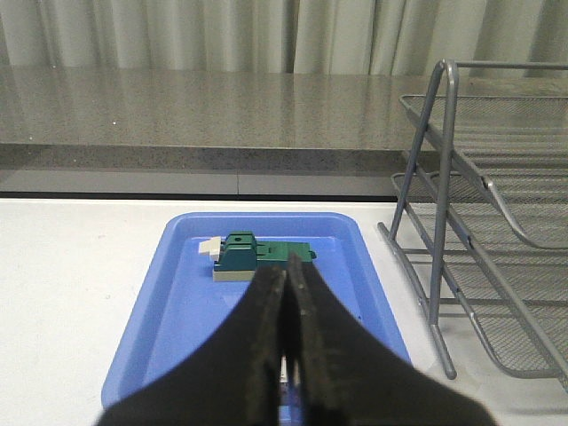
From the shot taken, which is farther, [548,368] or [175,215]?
[175,215]

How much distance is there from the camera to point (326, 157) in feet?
2.284

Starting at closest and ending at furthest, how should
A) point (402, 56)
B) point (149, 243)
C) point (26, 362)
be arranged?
point (26, 362) < point (149, 243) < point (402, 56)

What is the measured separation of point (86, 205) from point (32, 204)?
8.3cm

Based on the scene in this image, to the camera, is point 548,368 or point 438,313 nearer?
point 548,368

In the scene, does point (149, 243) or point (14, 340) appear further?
point (149, 243)

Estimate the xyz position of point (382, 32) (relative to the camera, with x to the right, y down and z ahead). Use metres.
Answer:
(0.272, -0.445, 1.211)

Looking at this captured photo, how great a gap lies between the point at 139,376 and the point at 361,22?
1052 mm

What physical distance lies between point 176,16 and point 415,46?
2.164 feet

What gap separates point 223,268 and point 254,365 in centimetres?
45.6

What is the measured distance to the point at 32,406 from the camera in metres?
0.374

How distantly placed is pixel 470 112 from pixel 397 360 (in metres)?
0.610

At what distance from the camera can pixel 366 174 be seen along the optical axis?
714 millimetres

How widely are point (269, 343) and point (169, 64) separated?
47.84 inches

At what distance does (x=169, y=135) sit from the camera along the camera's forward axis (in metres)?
0.726

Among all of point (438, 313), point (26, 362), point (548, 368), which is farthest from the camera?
point (438, 313)

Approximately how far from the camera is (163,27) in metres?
1.149

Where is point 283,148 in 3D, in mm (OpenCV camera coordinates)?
(-2, -71, 689)

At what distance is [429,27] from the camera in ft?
4.001

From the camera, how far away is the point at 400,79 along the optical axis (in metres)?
1.192

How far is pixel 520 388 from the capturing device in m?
0.404

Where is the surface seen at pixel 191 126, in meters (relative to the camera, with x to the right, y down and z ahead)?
(-0.166, -0.119, 0.773)

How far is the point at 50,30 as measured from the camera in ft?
3.795
